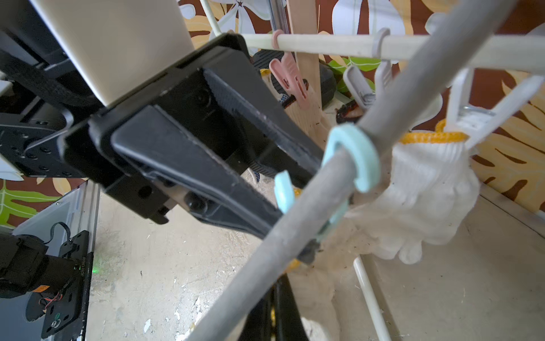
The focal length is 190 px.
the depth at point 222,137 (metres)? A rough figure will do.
Looks like 0.11 m.

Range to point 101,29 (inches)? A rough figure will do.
3 in or so.

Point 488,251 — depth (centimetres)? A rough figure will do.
It's about 26 cm away.

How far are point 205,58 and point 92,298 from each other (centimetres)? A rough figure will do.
roughly 54 cm

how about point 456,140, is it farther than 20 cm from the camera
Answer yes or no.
No

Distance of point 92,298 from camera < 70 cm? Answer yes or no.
Yes

